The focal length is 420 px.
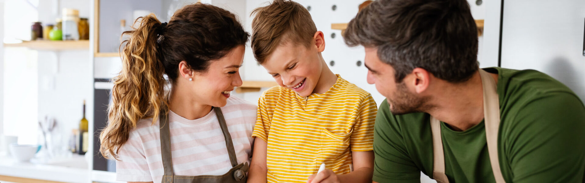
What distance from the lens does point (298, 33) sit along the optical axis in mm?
1254

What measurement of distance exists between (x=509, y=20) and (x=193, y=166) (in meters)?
1.03

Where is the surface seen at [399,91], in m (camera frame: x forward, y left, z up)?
(1.03, -0.26, 0.00)

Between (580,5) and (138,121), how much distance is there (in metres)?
1.24

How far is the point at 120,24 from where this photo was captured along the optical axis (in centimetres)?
261

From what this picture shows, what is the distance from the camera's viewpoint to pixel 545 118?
89 centimetres

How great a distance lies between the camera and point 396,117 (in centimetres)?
116

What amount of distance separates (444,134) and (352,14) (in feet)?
4.58

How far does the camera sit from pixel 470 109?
103cm

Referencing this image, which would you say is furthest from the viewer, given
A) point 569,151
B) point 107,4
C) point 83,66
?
point 83,66

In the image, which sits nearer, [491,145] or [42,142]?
[491,145]

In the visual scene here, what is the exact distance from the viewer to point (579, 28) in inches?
40.3

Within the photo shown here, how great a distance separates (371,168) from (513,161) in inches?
16.9

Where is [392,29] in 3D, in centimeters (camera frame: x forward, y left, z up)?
(96, -23, 14)

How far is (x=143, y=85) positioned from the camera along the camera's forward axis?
1.28 m

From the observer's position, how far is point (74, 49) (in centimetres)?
322

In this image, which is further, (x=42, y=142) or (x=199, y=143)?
(x=42, y=142)

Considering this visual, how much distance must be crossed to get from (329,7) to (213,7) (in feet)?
4.16

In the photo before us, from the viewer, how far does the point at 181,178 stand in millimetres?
1294

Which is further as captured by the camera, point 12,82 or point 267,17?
point 12,82

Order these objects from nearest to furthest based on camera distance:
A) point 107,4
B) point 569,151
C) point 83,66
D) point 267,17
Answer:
point 569,151 → point 267,17 → point 107,4 → point 83,66

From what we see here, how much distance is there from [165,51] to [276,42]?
352 mm

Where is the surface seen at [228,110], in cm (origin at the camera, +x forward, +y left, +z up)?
(146, 22, -7)
